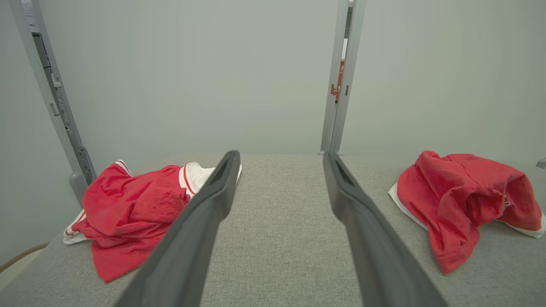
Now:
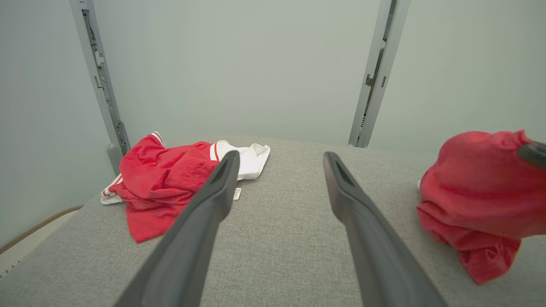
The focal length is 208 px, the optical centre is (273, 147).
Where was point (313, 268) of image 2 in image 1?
[289, 286]
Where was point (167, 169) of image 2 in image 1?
[132, 202]
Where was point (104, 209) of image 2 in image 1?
[68, 250]
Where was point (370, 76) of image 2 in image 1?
[334, 85]
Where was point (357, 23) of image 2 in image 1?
[316, 37]
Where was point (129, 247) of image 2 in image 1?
[97, 288]
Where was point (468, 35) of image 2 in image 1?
[416, 43]
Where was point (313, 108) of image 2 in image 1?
[283, 120]
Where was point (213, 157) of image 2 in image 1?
[182, 183]
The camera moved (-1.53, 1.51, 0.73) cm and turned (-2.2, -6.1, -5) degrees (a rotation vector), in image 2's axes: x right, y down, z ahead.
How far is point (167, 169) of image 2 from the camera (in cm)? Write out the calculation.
Match in image 1: (132, 202)
Lens distortion: small
Without the rotation = (132, 202) rotated by (2.2, 6.1, 5) degrees = (160, 180)
Shift in y = 180 − 169 = 11 px
Pixels from centre = 180 − 147 = 33 px
Depth = (focal length × move down − pixels from centre × move ahead) ÷ shift = (208 × 1.51 − 33 × 0.73) ÷ 11 = (314.08 − 24.09) ÷ 11 = 289.99 ÷ 11 = 26.4 cm
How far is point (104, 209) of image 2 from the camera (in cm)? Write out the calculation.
Match in image 1: (68, 250)
Lens distortion: too large to triangulate
Depth by eye ≈ 28.9 cm
